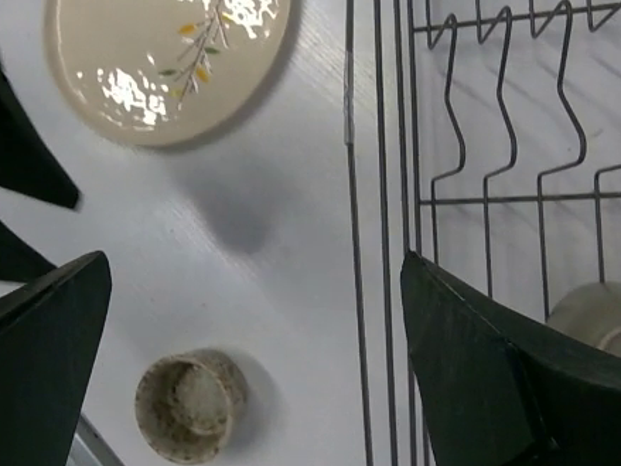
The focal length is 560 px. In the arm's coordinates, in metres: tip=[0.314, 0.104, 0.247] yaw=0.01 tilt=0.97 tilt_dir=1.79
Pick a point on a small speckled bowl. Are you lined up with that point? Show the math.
Small speckled bowl: pixel (191, 395)
Where the gripper would land if lowered straight down: (374, 246)
Offset right in the image ≈ -0.133 m
Offset up in the image ≈ -0.109 m
Image right, in the arm's axes = (cos(yaw), sin(yaw)) = (cos(0.01), sin(0.01)) = (1.000, 0.010)
Image up, in the arm's axes = (-sin(yaw), cos(yaw)) = (-0.010, 1.000)
Move = offset right × image right + offset up × image up = -0.133 × (1.000, 0.010) + (-0.109) × (-0.010, 1.000) = (-0.132, -0.110) m
New position = tip + move = (0.314, 0.104) + (-0.132, -0.110) = (0.182, -0.006) m
Length of the move = √((-0.132)² + (-0.110)²) = 0.172 m
Lined up (within 0.02 m)? 0.172 ≥ 0.02, so no
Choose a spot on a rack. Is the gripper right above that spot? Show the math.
Rack: pixel (542, 46)
Where the gripper would land if lowered straight down: (374, 246)
Offset right in the image ≈ 0.106 m
Offset up in the image ≈ 0.125 m
Image right, in the arm's axes = (cos(yaw), sin(yaw)) = (cos(0.01), sin(0.01)) = (1.000, 0.010)
Image up, in the arm's axes = (-sin(yaw), cos(yaw)) = (-0.010, 1.000)
Move = offset right × image right + offset up × image up = 0.106 × (1.000, 0.010) + 0.125 × (-0.010, 1.000) = (0.105, 0.126) m
New position = tip + move = (0.314, 0.104) + (0.105, 0.126) = (0.419, 0.230) m
Length of the move = √(0.105² + 0.126²) = 0.164 m
Lined up (within 0.02 m)? 0.164 ≥ 0.02, so no
